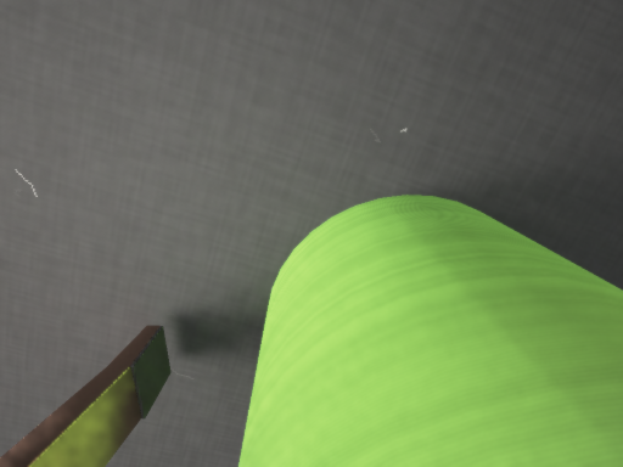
Seen from the camera, the mug at (436, 348) lies at a depth of 4 centimetres.
The surface at (236, 242) lies at roughly 10 centimetres from the camera.
Of the surface at (151, 431) and the surface at (528, 168), the more remote from the camera is the surface at (151, 431).
From the lens, the surface at (593, 0) is about 8 centimetres away.
The z-distance from the camera to the surface at (320, 187) is 10 centimetres.
The vector from the mug at (436, 348) to the surface at (151, 431) has a length of 13 centimetres.
The estimated depth of the surface at (566, 16) from the camera is 9 centimetres.
The distance from the camera to the surface at (587, 167) is 10 centimetres.
